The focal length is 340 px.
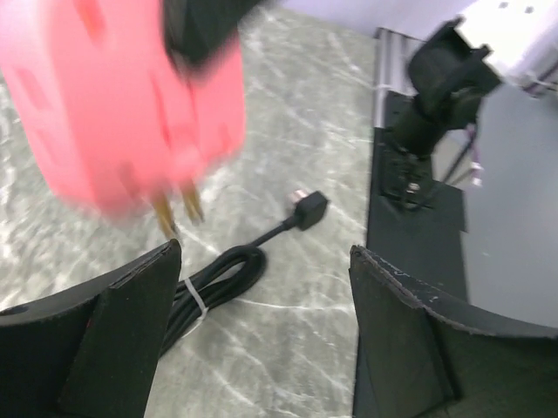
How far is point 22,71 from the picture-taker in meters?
0.07

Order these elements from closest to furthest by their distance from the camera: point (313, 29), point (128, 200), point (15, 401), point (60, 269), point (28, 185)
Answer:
point (15, 401)
point (128, 200)
point (60, 269)
point (28, 185)
point (313, 29)

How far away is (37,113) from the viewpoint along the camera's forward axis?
73mm

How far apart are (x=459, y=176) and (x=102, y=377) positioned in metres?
0.47

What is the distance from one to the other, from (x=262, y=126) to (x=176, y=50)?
342 mm

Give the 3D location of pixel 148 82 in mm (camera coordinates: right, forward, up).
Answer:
(-32, 84, 32)

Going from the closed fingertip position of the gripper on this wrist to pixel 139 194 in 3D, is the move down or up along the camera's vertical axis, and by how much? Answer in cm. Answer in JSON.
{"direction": "up", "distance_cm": 2.2}

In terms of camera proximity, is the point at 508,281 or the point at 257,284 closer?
the point at 257,284

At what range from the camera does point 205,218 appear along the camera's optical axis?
34.0cm

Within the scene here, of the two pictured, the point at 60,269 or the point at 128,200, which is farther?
the point at 60,269

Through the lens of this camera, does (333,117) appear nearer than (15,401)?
No

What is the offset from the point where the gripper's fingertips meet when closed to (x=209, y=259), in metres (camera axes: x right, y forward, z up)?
(-0.058, 0.169, -0.027)

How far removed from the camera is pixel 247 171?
0.38 metres

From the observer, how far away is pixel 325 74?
0.51 m

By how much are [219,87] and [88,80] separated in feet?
0.14

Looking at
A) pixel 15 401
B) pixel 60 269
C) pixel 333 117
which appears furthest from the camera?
pixel 333 117

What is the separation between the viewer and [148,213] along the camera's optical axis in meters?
0.33

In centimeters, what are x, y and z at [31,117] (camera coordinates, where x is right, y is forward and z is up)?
(-5.4, 7.4, 2.1)

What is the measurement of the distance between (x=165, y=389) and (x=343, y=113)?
38.7 centimetres

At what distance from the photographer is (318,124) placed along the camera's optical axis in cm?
44.9

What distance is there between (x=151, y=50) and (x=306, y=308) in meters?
0.27

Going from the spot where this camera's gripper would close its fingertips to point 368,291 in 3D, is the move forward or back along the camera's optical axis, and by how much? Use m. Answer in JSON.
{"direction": "back", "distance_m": 0.031}

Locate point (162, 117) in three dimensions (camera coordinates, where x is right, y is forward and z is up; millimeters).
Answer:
(-31, 90, 25)

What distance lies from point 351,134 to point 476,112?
0.15 meters

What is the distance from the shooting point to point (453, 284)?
36.0cm

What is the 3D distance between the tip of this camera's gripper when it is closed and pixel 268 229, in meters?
0.20

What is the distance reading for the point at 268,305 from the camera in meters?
0.31
